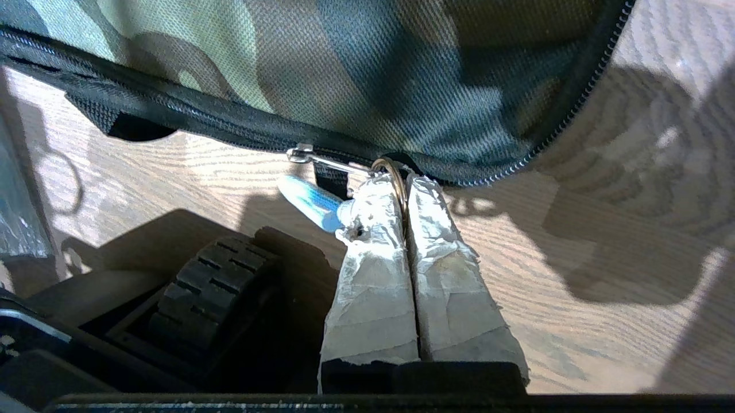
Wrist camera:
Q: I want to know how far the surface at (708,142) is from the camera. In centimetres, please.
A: I'd estimate 24.4 cm.
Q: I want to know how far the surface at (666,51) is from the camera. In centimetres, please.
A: I'd estimate 23.1 cm.
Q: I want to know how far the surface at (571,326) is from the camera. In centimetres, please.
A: I'd estimate 33.1 cm.
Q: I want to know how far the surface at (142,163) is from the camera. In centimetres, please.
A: I'd estimate 40.1 cm.
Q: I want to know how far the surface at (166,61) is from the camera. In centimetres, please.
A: I'd estimate 13.7 cm.
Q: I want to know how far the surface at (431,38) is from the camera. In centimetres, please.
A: I'd estimate 10.6 cm.
